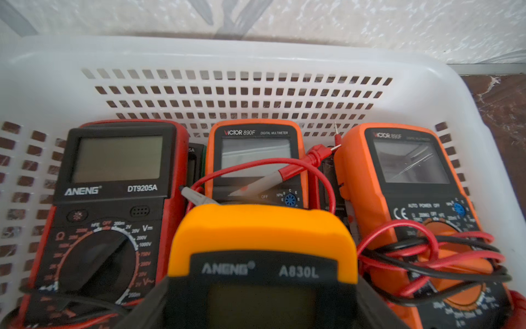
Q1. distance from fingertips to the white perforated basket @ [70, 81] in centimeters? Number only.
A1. 18.1

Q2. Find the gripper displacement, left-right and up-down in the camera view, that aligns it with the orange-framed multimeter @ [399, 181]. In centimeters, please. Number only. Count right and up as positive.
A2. [+9.4, +2.1]

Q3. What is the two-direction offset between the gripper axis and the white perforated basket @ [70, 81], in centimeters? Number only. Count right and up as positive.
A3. [-14.0, +7.7]

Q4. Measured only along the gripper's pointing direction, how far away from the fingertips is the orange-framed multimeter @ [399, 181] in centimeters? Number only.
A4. 4.6

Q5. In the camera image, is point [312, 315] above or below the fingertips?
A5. below

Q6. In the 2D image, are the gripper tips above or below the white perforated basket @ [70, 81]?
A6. below

